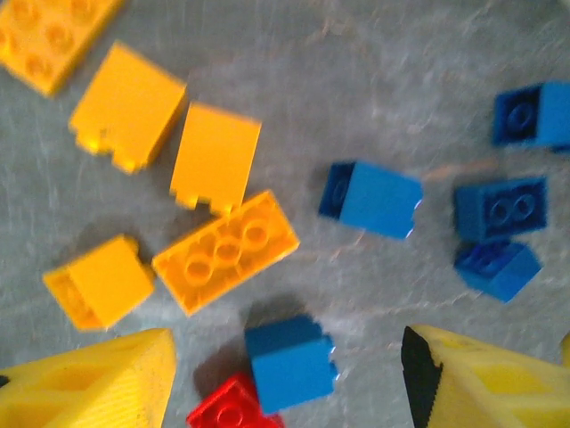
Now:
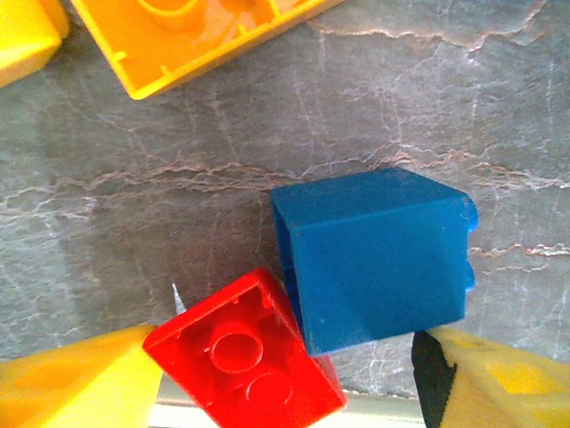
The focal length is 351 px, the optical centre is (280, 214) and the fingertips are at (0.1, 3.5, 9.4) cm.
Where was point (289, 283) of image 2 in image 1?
[253, 380]
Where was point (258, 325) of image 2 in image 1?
[239, 404]
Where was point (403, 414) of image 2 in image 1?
out of view
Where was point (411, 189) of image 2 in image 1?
[305, 333]
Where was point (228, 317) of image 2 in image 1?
[224, 402]
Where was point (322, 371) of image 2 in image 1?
[276, 423]
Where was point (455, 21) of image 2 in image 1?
[324, 246]
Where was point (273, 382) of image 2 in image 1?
out of view
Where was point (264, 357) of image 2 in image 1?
[243, 419]
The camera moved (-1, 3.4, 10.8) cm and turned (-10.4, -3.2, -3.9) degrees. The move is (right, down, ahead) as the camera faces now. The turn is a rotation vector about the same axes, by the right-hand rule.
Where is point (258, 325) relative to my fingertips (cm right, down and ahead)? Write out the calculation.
In image 1: (239, 404)
Lens distortion: small
With the camera's turn undone = (239, 404) rotated by (10.4, 3.2, 3.9) degrees = (251, 325)
Parallax in x = 251 - 258 = -7 px, too small to triangulate
Depth by eye ~ 8.8 cm
Right of the camera = (x - centre x) * depth / focal length = (258 - 280) * 8.8 / 351 = -0.6 cm
Down from the camera = (y - centre y) * depth / focal length = (325 - 214) * 8.8 / 351 = 2.8 cm
From the fingertips = (right, down, depth) - fingertips = (-0.6, 2.8, 8.8) - (0.1, 3.5, 9.4) = (-0.7, -0.7, -0.6) cm
Would the fingertips close on that exact spot? yes
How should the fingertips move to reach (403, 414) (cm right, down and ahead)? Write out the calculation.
In image 1: out of view, so can't triangulate
Depth by eye ~ 12.8 cm
Right of the camera = (x - centre x) * depth / focal length = (403 - 280) * 12.8 / 351 = 4.5 cm
Down from the camera = (y - centre y) * depth / focal length = (414 - 214) * 12.8 / 351 = 7.3 cm
From the fingertips = (right, down, depth) - fingertips = (4.5, 7.3, 12.8) - (0.1, 3.5, 9.4) = (4.4, 3.8, 3.4) cm
Would the fingertips close on that exact spot? no
